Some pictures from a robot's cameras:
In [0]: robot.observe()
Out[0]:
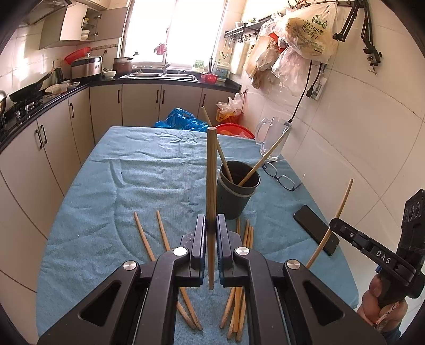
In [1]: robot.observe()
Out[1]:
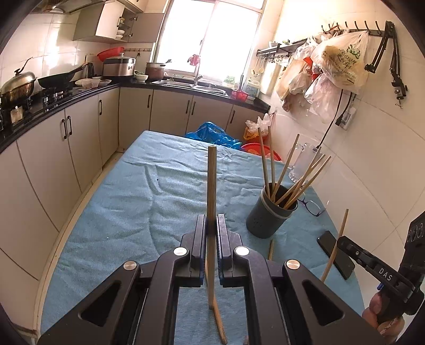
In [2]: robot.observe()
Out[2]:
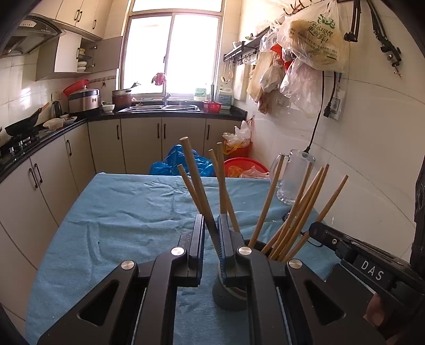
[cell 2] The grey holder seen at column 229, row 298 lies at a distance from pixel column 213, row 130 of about 1308 mm.
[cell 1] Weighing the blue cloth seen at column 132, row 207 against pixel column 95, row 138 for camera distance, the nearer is the blue cloth seen at column 132, row 207.
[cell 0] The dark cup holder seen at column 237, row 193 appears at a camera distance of 290 mm.
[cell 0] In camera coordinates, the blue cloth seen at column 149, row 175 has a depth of 389 mm.
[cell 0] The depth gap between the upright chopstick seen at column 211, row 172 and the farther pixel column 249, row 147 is 522 mm.
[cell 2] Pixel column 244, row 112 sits 1327 mm from the camera.
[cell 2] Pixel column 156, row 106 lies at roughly 1556 mm from the camera.
